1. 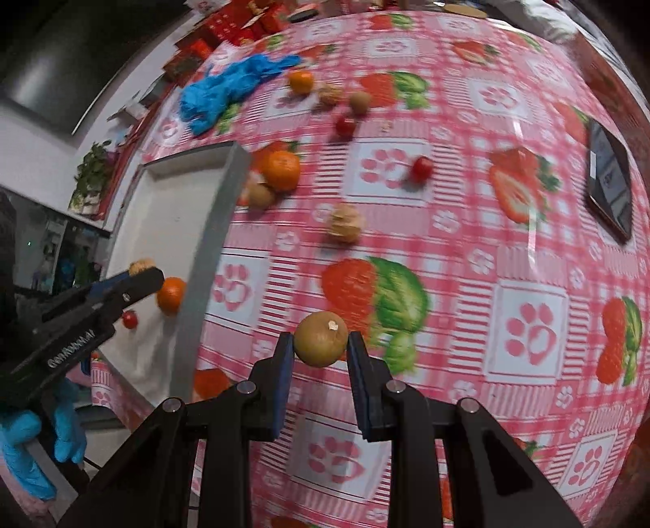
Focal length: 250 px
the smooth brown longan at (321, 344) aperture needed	2.5 centimeters.
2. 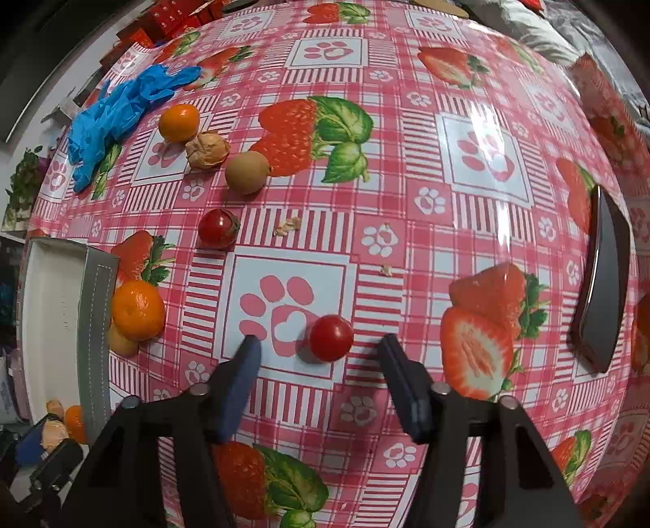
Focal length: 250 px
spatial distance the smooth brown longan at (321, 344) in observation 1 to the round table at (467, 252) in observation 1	13.1 centimeters.
